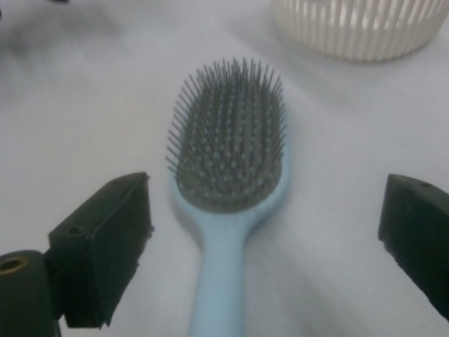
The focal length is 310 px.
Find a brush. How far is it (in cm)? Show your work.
Pixel: (228, 157)
Endpoints: (176, 202), (284, 194)
Size in the image = sqrt((284 - 176)^2 + (202 - 194)^2) = 108 px
Real size ≈ 6.4 cm
Depth = focal length * real size / size in the image = 310 * 6.4 / 108 = 18.4 cm
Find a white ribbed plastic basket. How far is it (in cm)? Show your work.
Pixel: (355, 30)
Endpoints: (285, 30), (437, 30)
Size in the image = 437 - 285 = 152 px
Real size ≈ 11.8 cm
Depth = focal length * real size / size in the image = 310 * 11.8 / 152 = 24.1 cm
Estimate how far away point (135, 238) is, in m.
0.081
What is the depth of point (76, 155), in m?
0.228
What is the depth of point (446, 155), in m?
0.189
